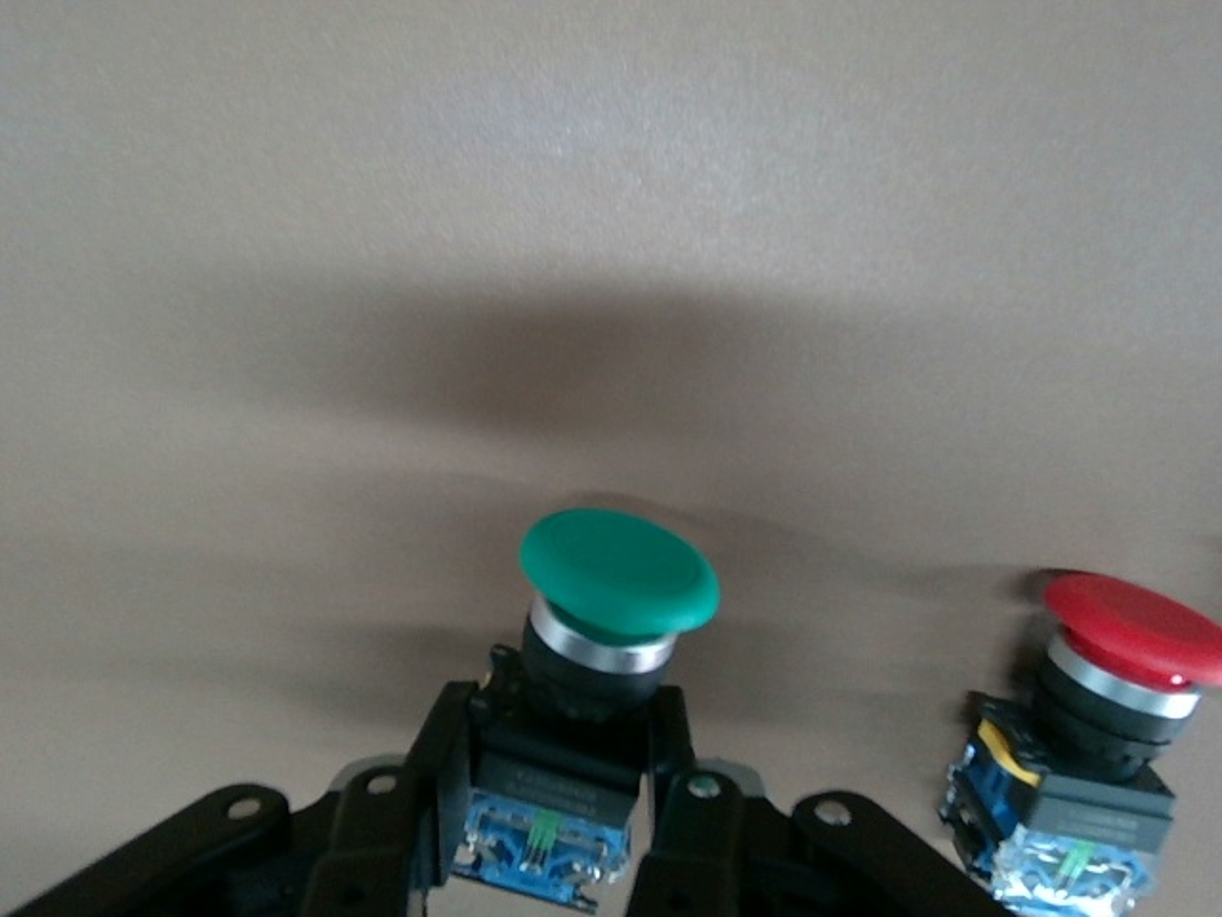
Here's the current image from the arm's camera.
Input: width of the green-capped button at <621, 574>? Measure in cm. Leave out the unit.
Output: 3.7
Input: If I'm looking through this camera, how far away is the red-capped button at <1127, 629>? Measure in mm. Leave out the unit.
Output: 161
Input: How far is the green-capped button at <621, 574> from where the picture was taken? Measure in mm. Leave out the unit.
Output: 142
